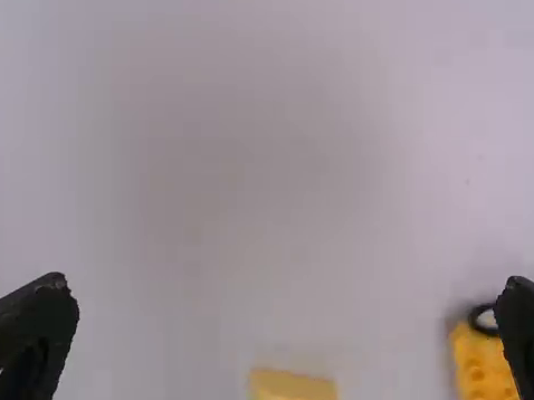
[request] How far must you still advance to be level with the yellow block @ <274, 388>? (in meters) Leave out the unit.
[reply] 0.080
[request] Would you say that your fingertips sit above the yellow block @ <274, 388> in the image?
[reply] yes
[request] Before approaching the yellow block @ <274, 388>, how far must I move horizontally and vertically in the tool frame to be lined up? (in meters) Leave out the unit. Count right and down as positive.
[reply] -0.005, 0.148
